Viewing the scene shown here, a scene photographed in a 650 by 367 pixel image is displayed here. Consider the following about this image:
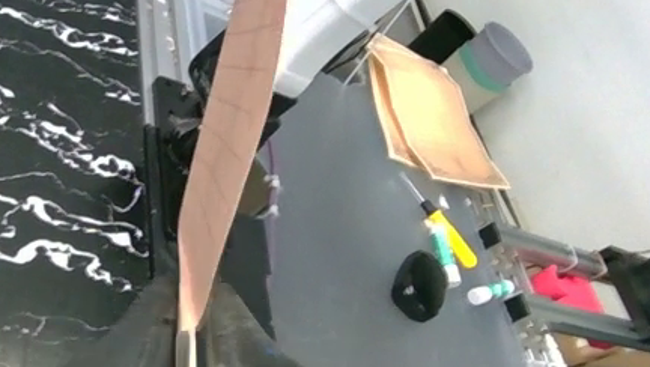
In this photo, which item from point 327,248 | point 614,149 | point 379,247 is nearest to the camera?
point 327,248

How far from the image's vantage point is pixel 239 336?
104 mm

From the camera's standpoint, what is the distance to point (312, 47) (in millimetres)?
529

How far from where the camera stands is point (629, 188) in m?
2.479

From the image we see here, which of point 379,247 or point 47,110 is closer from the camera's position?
point 47,110

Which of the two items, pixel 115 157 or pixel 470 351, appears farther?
pixel 470 351

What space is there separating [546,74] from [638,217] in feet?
2.228

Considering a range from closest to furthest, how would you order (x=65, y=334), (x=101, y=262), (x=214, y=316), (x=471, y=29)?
(x=214, y=316), (x=65, y=334), (x=101, y=262), (x=471, y=29)

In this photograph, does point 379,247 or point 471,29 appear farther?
point 471,29

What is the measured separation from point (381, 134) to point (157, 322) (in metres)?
0.827

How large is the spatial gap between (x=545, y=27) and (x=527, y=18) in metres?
0.102

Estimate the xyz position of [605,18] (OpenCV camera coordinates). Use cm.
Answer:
(101.8, -60.7, 266.6)

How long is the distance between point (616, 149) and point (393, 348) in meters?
2.097

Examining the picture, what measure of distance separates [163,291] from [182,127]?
491mm

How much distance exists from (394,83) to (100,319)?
2.067ft

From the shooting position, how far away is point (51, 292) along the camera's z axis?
0.465 metres

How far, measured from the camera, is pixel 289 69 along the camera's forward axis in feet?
1.759

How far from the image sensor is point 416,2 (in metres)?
3.363

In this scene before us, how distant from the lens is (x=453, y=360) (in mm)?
747

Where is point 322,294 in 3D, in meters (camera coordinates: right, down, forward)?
(-0.004, 0.112, 0.665)

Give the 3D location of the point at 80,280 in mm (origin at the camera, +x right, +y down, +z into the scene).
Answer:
(-193, 77, 488)

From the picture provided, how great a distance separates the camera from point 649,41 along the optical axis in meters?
2.538

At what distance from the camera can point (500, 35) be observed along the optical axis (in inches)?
108.20
